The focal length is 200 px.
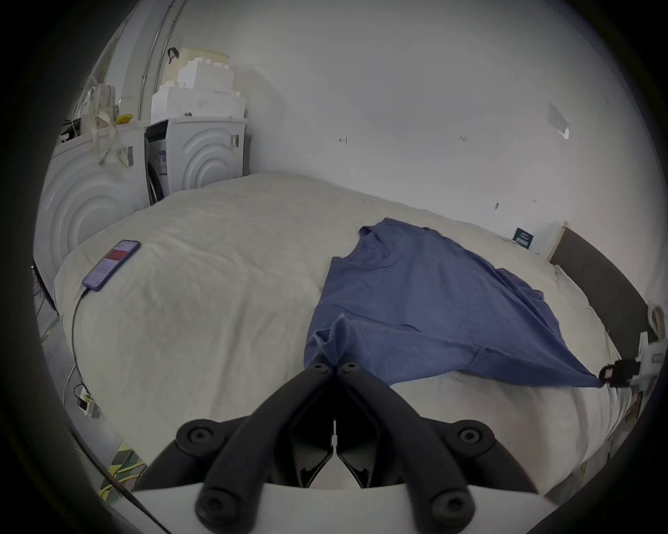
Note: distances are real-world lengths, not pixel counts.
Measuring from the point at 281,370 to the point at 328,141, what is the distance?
45.18 inches

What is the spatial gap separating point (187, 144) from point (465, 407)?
116.9 centimetres

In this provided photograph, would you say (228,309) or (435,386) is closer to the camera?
(435,386)

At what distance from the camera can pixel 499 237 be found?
2.882ft

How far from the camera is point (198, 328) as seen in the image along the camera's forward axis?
8.14 inches

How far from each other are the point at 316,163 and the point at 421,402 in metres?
1.198

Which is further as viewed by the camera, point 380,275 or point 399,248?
point 399,248

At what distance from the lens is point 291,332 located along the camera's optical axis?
0.237 meters

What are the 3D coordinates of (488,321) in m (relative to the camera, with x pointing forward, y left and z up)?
(0.283, -0.286, -0.100)

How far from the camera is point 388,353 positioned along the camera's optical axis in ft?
0.709

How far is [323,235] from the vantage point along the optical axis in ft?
1.508

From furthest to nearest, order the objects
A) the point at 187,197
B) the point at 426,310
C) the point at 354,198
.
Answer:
the point at 354,198 → the point at 187,197 → the point at 426,310

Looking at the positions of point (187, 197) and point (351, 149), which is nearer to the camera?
point (187, 197)

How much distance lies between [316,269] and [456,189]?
1021 mm

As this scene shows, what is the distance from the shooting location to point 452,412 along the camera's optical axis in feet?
0.550

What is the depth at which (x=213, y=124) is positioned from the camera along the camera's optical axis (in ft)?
2.235

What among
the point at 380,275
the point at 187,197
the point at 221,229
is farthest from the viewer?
the point at 187,197

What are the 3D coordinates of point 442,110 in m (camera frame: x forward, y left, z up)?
(0.719, -0.572, 0.831)

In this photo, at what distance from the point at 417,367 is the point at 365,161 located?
106.5 centimetres

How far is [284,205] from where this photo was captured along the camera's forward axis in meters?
0.578

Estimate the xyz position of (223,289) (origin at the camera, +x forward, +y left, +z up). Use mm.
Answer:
(270, 170, -33)

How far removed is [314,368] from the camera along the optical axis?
8.9 cm

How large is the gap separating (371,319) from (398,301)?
6.6 cm
